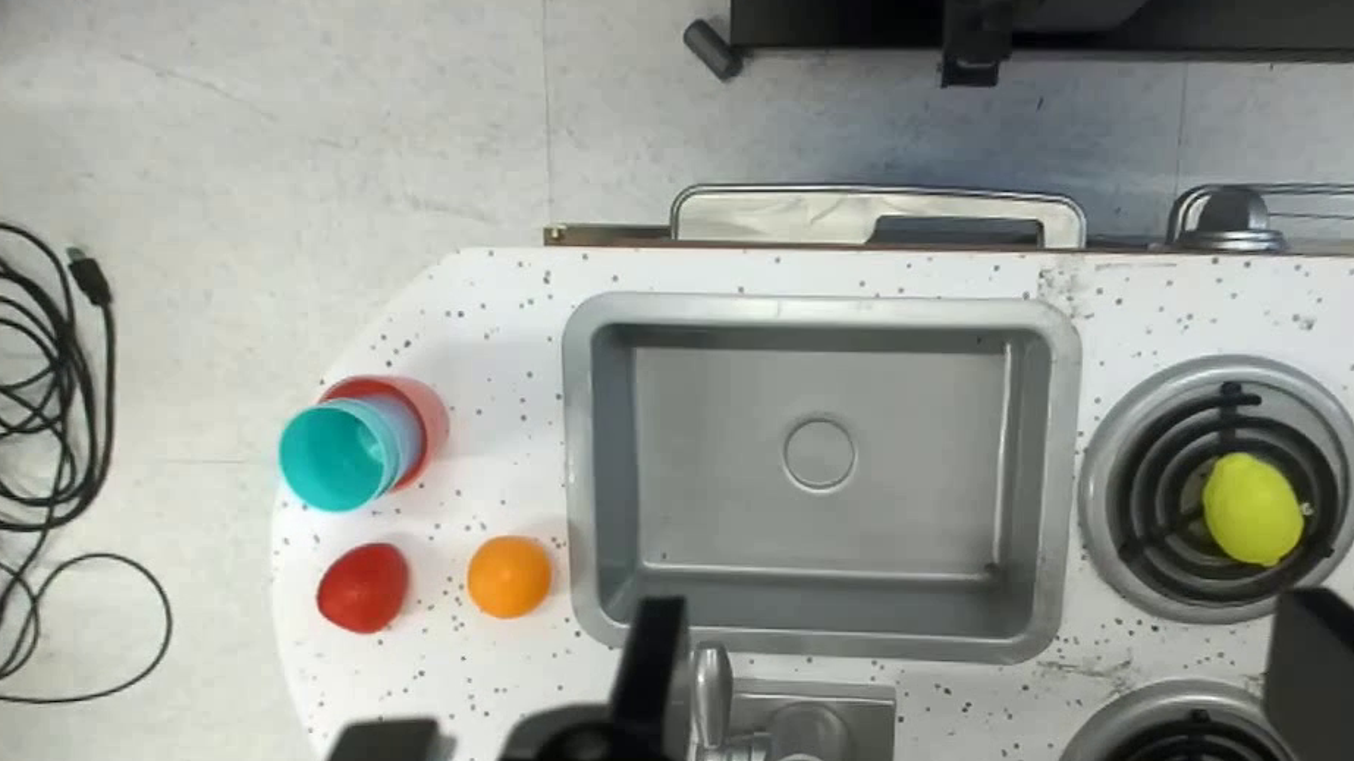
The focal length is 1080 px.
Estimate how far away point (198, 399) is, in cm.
113.9
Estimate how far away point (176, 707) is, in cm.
123.4
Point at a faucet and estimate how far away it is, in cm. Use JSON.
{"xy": [801, 741], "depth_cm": 52.1}
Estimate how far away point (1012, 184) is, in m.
1.02
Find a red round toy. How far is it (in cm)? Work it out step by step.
Location: (364, 585)
Endpoints: (343, 629), (387, 543)
Size in the image = sqrt((387 - 343)^2 + (629 - 543)^2) = 97 px
Actual size: about 4.8 cm
Depth = focal length * actual size / size in the image = 1080 * 4.8 / 97 = 53.4 cm
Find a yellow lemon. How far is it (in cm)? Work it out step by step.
Location: (1253, 509)
Endpoints: (1202, 495), (1305, 526)
Size in the image = sqrt((1305 - 1202)^2 + (526 - 495)^2) = 108 px
Actual size: about 4.6 cm
Depth = focal length * actual size / size in the image = 1080 * 4.6 / 108 = 46.0 cm
